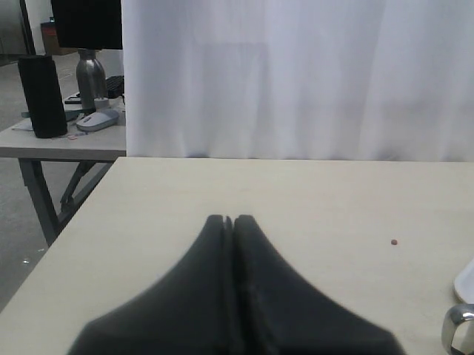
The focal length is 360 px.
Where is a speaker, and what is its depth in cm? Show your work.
Position in the image: (38, 74)
Endpoints: (34, 56), (51, 137)
Size in the image = sqrt((51 - 34)**2 + (137 - 56)**2) = 83 px
Real size ~ 18.8 cm
Distance from the camera = focal length * real size / size in the image = 360 * 18.8 / 83 = 81.5 cm
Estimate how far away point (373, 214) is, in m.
0.539
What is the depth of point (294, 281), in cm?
7.6
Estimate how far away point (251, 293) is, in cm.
7.0
